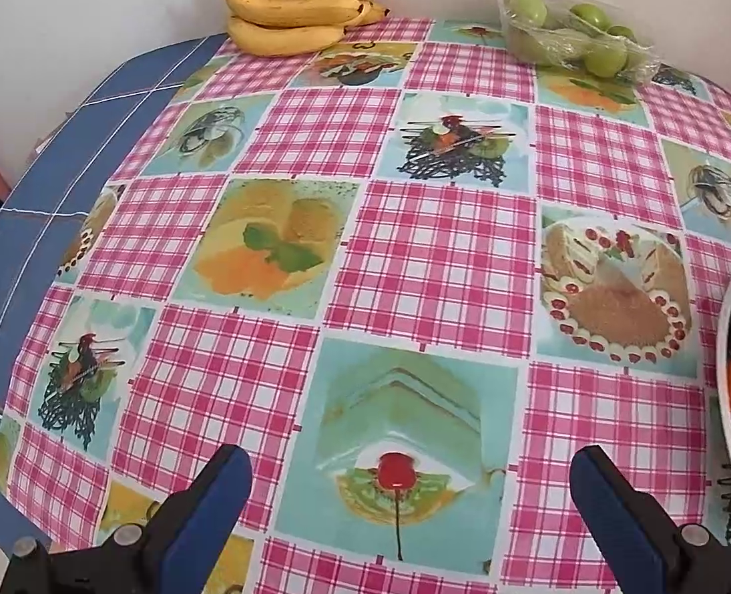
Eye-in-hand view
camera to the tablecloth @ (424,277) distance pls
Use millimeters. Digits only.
255
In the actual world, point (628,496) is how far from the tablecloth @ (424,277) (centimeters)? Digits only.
19
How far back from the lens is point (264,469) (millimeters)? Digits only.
208
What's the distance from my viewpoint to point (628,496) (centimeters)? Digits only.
7
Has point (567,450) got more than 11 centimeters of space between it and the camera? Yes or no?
Yes.
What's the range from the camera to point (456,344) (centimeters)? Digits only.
23
